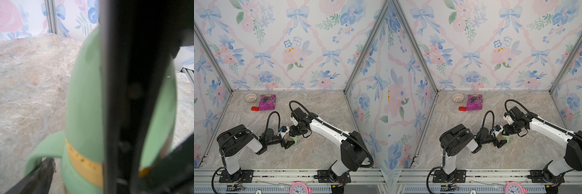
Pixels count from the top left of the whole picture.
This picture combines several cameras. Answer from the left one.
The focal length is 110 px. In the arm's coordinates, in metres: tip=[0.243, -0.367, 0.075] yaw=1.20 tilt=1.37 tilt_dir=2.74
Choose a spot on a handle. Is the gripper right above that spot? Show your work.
Handle: at (47, 151)
Going straight down, the gripper lands at: (100, 185)
Error right in the picture ≈ -0.041 m
Error up in the picture ≈ -0.008 m (measured in the arm's xy plane; from this camera angle, the point appears above the landing spot)
Picture right, in the arm's axes = (cos(yaw), sin(yaw)) = (cos(1.20), sin(1.20)) = (0.362, 0.932)
Picture up, in the arm's axes = (-sin(yaw), cos(yaw)) = (-0.932, 0.362)
Move = error right * picture right + error up * picture up = -0.041 * (0.362, 0.932) + (-0.008) * (-0.932, 0.362) = (-0.007, -0.041) m
Goal = tip + move = (0.243, -0.367) + (-0.007, -0.041) = (0.236, -0.408) m
Distance to move = sqrt((-0.007)^2 + (-0.041)^2) = 0.042 m
Lined up (within 0.02 m)? 0.042 >= 0.02, so no
